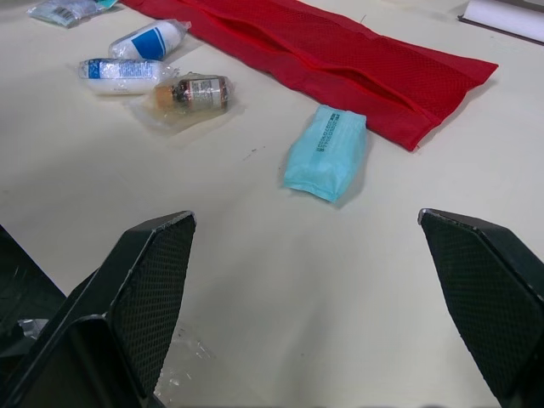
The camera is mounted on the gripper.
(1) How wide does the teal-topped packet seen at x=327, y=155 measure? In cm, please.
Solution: 5.0 centimeters.
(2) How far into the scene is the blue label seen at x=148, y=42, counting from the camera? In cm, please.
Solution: 32.8 centimeters.
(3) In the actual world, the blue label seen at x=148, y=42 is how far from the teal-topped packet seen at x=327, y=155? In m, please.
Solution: 0.224 meters.
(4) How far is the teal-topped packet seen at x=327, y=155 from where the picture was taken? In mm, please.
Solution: 236 millimeters.
